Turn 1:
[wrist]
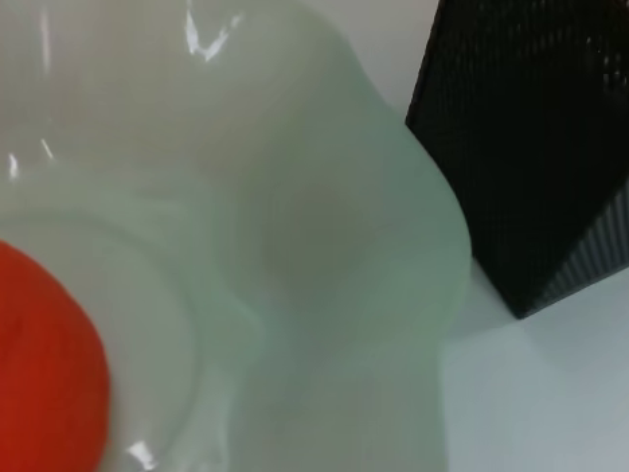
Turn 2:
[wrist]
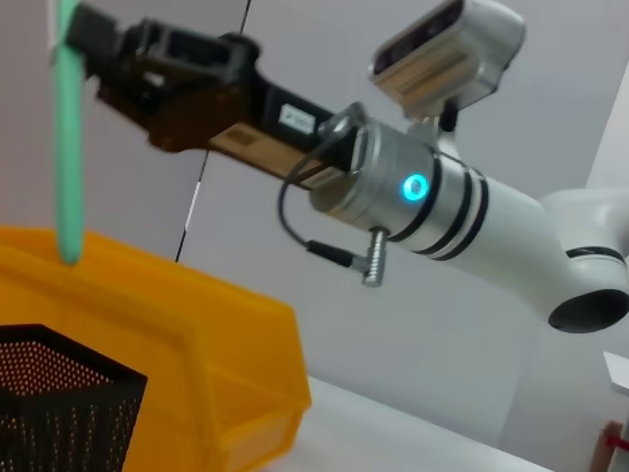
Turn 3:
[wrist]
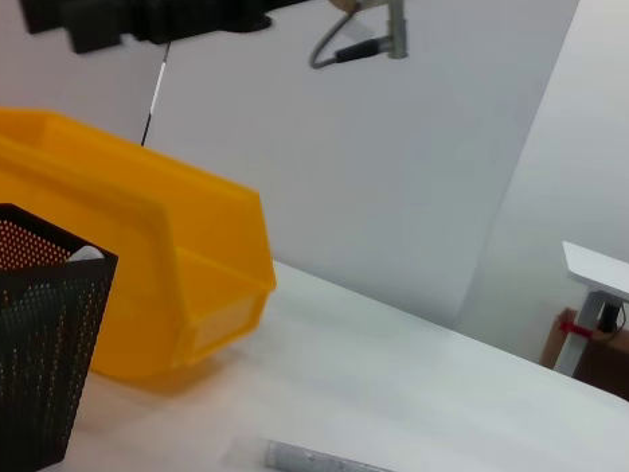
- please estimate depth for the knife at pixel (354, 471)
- approximately 18.5 inches
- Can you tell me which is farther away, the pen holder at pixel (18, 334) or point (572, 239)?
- point (572, 239)
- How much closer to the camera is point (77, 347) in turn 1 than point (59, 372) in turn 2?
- 7.7 inches
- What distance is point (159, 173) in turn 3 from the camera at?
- approximately 23.7 inches
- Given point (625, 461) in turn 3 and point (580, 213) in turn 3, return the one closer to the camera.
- point (625, 461) in turn 3
